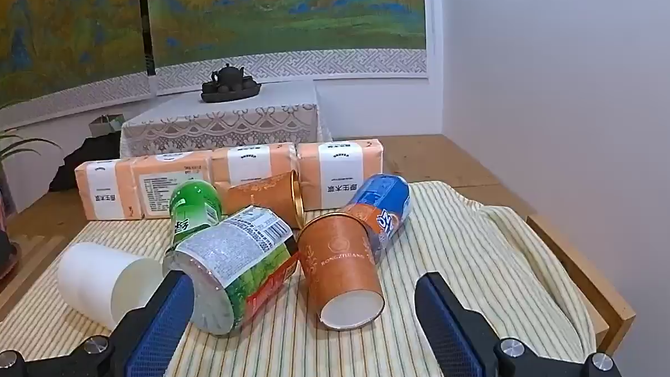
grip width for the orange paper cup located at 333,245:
58 millimetres
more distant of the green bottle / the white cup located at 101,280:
the green bottle
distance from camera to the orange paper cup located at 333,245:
283 millimetres
